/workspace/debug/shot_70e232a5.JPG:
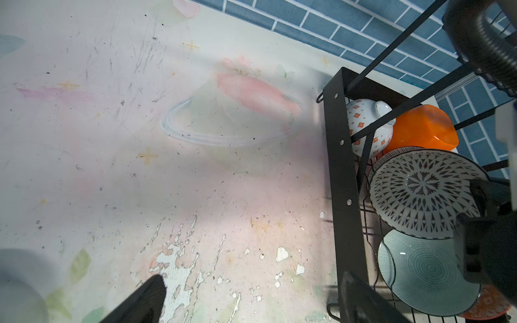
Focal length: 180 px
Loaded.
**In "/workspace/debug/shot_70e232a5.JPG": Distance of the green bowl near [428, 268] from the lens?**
285 mm

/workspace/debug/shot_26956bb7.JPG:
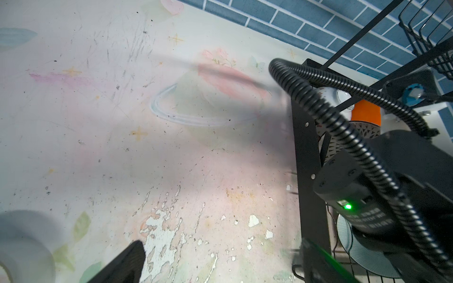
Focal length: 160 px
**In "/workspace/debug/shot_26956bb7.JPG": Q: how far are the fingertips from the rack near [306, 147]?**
264 mm

